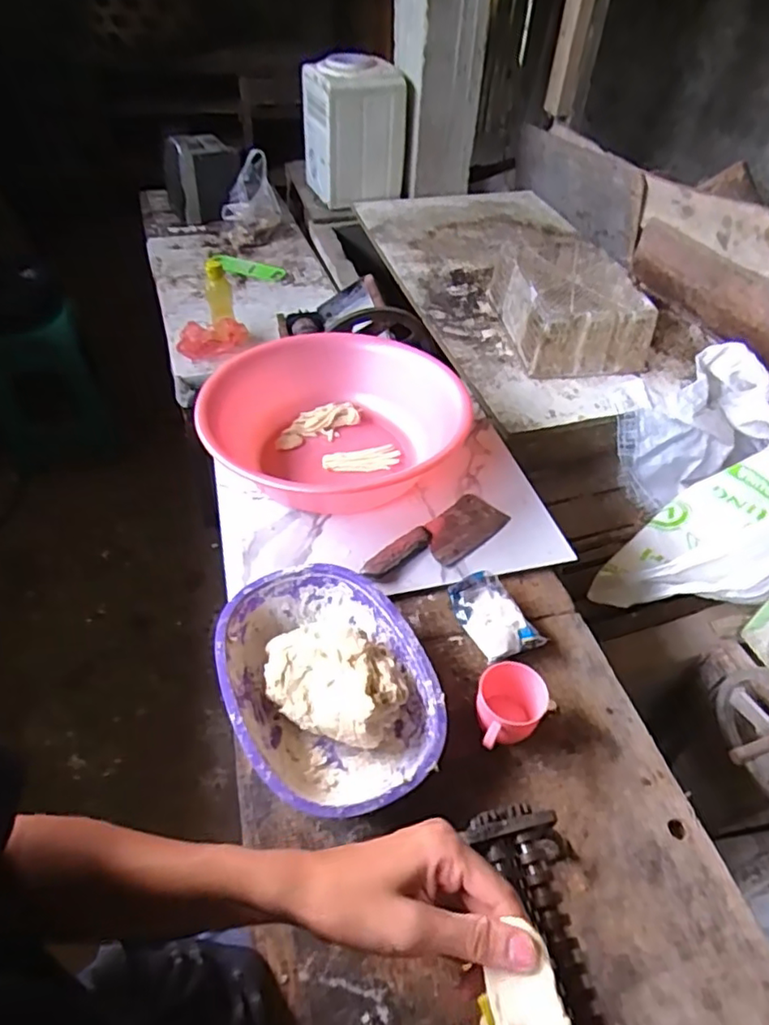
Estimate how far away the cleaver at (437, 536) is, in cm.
88.2
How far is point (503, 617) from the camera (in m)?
0.776
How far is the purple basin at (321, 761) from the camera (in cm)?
70.1
